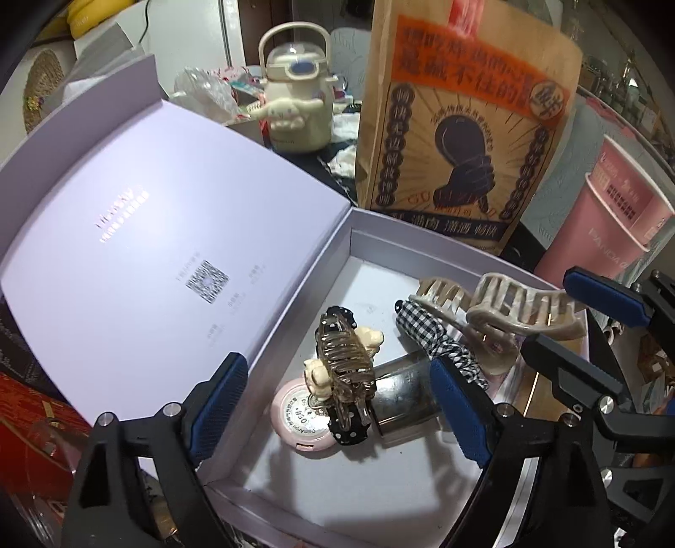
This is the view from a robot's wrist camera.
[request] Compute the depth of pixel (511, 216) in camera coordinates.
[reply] 19.1 cm
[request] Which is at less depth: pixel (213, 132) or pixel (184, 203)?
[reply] Pixel (184, 203)
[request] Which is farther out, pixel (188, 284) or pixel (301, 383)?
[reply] Pixel (301, 383)
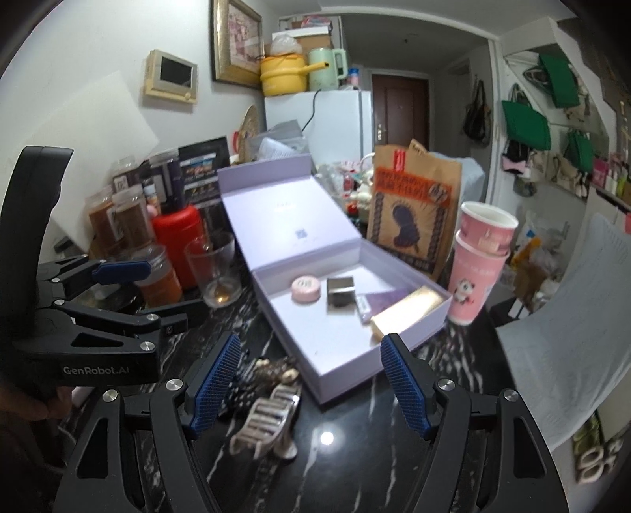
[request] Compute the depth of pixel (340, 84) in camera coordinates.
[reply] 97.0 cm
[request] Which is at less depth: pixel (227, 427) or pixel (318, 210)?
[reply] Pixel (227, 427)
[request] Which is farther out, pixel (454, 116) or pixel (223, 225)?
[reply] Pixel (454, 116)
